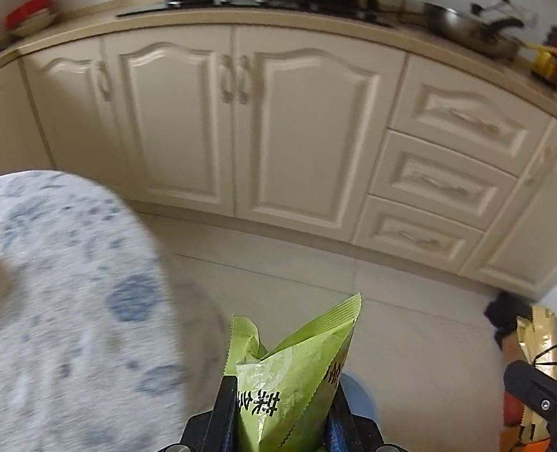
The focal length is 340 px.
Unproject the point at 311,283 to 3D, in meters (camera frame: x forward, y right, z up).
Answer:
(1.095, 0.110, -0.189)

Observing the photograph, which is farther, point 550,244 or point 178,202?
point 178,202

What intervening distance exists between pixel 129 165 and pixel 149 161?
3.81 inches

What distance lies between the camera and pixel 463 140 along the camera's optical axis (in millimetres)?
766

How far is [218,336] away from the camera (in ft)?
1.02

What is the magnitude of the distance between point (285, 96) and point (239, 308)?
24.82 inches

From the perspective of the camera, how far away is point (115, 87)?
0.89m

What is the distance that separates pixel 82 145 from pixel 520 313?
1720mm

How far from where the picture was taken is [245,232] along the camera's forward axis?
1232 mm

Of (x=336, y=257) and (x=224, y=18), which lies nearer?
(x=224, y=18)

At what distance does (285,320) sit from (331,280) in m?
0.22

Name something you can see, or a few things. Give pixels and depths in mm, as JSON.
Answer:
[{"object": "gold wrapper", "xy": [545, 347], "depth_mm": 129}, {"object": "green snack wrapper", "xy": [295, 385], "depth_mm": 83}, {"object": "blue-patterned white cloth", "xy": [23, 358], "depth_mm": 174}]

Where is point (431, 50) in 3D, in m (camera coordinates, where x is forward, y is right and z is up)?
(0.636, 0.332, 0.417)

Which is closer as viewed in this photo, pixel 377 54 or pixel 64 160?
pixel 377 54

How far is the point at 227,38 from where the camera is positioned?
0.74 m

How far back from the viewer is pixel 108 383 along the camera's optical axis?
0.17 metres

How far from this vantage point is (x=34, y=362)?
0.570ft

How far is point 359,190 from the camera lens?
97.3 centimetres
